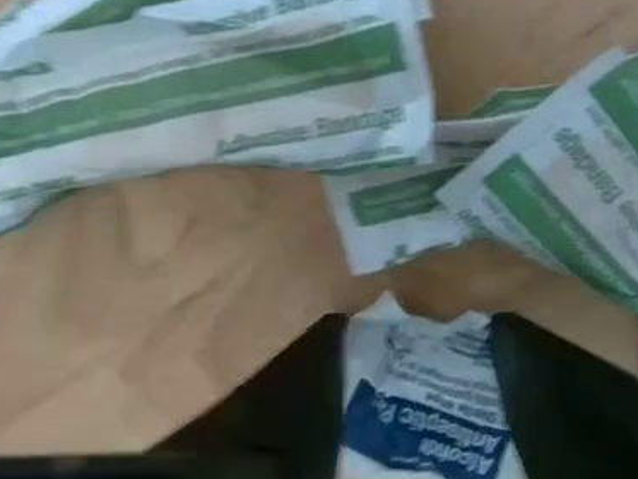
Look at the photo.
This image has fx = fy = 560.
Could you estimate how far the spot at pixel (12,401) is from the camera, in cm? About 12.4 centimeters.
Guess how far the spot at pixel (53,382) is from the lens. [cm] I'd say 12.0 centimeters.
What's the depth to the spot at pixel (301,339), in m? It's 0.093 meters away.
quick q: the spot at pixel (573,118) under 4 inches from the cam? Yep
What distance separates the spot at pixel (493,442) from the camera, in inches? Close to 4.3 inches.
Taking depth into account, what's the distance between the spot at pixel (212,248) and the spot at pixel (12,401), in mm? About 61 millimeters, straight-line.
